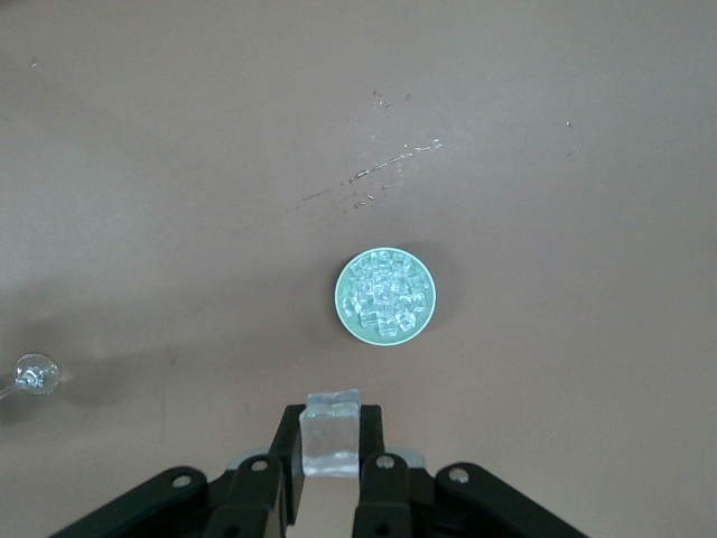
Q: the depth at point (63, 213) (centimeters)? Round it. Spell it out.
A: Sixty-three centimetres
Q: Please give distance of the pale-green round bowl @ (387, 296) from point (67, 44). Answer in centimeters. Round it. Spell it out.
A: Fifty-five centimetres
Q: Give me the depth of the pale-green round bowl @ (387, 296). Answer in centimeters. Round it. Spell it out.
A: Fifty-nine centimetres
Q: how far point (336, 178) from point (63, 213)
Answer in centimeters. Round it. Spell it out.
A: Forty centimetres
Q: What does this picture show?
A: A black two-fingered gripper holds a clear, translucent block above a greyish surface, with a small round bowl of clear cube-like pieces nearby and a clear glass-like object at the left edge.
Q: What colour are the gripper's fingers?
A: Black
